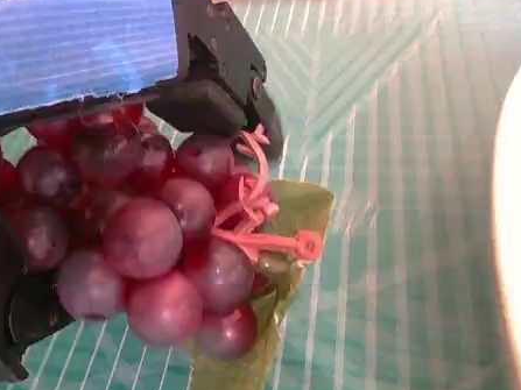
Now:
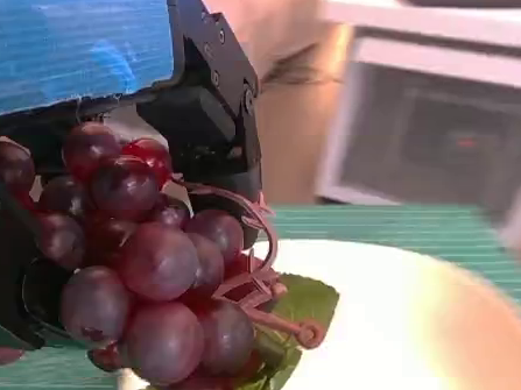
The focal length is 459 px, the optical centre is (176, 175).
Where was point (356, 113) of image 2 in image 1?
out of view
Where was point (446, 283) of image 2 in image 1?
out of view
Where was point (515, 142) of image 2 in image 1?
out of view
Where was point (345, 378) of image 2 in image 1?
out of view
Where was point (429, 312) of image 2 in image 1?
out of view
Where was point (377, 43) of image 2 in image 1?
out of view
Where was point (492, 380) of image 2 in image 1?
out of view
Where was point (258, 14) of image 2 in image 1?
out of view
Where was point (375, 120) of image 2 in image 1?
out of view
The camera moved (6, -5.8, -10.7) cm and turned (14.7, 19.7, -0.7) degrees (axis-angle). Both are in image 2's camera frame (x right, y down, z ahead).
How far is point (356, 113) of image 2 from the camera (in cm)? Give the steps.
Same point in image 1: out of view, so can't triangulate
Depth by eye: about 136.5 cm
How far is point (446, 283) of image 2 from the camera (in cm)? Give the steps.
Same point in image 1: out of view, so can't triangulate
Depth by eye: about 29.7 cm
